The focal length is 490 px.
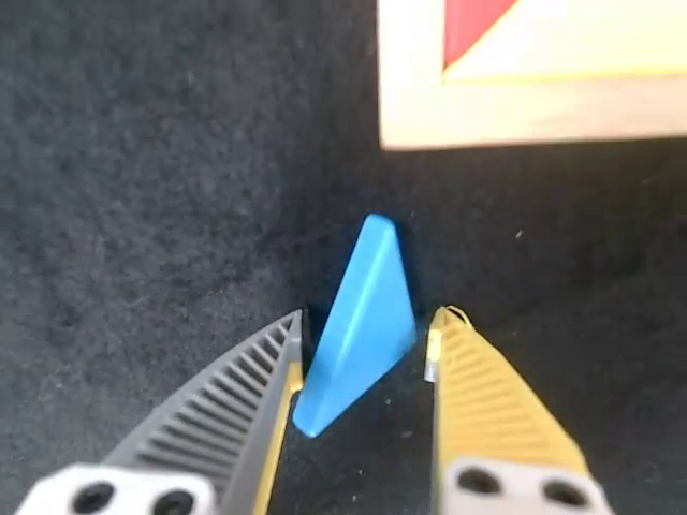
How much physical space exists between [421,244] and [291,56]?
4.9cm

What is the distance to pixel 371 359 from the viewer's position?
0.116 meters

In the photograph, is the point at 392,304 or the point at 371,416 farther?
the point at 371,416

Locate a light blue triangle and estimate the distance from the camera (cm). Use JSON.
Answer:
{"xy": [360, 323], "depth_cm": 10.8}

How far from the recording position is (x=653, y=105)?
0.091 m

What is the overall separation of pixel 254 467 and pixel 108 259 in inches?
2.40

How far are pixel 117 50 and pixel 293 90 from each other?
0.109 feet

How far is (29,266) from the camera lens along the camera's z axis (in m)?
0.118

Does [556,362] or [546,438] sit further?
[556,362]

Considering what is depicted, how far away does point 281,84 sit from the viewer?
3.66 inches

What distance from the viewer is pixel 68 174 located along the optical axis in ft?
0.342

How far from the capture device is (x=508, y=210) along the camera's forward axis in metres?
0.106

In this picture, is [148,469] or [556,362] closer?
[148,469]

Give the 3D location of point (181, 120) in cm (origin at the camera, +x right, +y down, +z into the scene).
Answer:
(-3.0, -2.6, 9.7)

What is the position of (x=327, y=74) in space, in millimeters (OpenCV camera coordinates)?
(-1, -33, 92)

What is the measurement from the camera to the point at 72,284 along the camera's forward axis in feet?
0.394

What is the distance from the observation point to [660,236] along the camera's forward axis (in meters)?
0.108

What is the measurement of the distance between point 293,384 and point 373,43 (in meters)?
0.075
